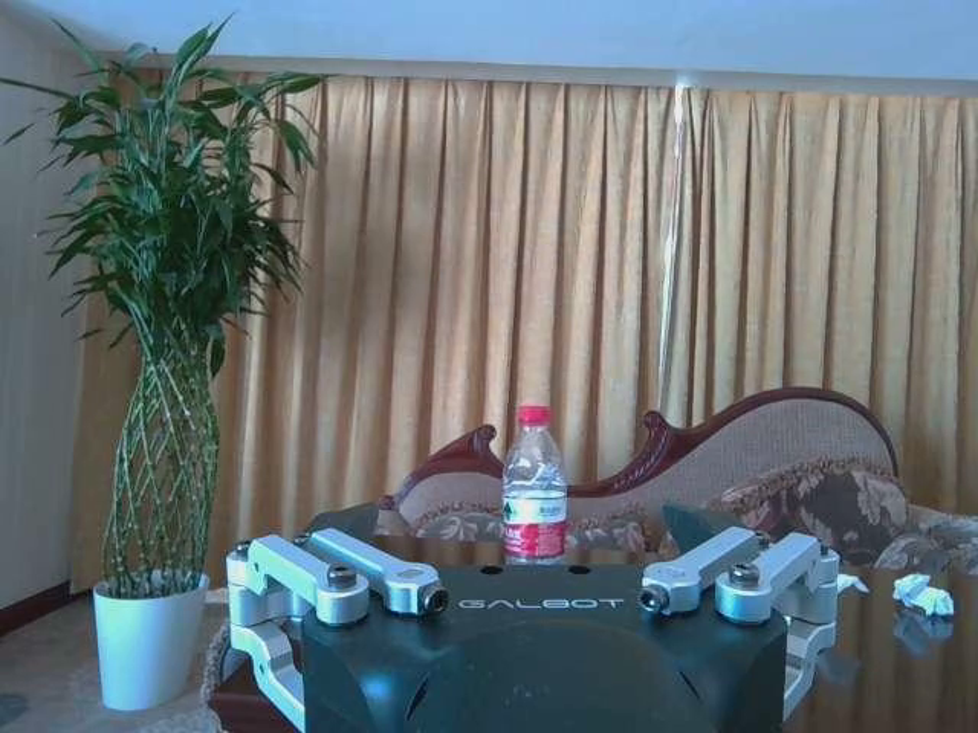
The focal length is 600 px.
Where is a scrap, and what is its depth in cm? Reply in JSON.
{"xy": [920, 593], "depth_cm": 66.3}
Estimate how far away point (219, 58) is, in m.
2.44
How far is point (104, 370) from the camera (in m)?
2.60
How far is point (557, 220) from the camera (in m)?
2.57
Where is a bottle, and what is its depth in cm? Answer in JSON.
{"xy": [532, 489], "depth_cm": 59.3}
